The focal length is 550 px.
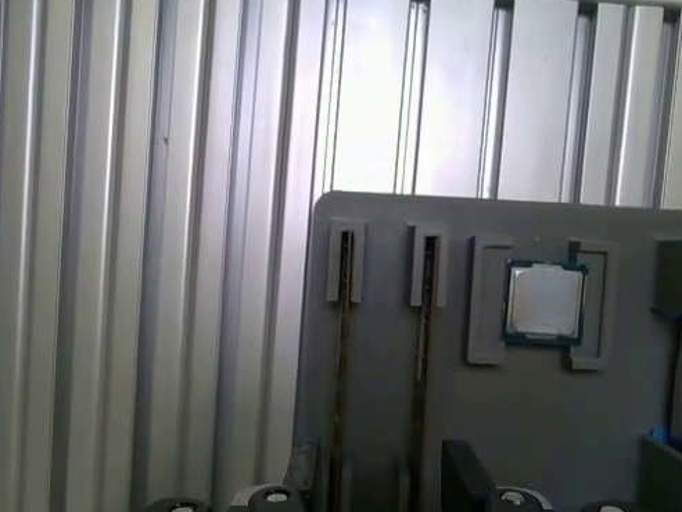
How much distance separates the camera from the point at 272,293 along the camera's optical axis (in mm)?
262

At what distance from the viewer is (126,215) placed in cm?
26.3

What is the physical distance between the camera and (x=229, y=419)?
26.2 centimetres

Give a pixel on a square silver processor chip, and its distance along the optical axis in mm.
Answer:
(542,301), 240 mm

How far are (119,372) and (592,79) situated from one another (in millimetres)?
264

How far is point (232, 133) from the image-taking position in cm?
26.2

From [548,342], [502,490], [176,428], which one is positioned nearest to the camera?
[502,490]

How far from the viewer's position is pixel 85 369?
0.263 m

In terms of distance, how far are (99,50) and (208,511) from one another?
23.5 cm

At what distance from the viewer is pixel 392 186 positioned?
0.852ft

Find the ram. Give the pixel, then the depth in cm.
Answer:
(343, 364), 25.3 cm

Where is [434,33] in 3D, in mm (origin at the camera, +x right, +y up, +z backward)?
(43, 103, -260)

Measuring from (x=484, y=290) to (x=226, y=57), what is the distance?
161mm

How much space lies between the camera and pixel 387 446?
25.3cm

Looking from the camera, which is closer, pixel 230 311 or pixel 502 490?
pixel 502 490

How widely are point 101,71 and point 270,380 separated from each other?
0.548 ft

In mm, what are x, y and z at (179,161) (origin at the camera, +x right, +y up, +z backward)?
(-77, 44, -262)

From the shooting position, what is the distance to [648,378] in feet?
0.823
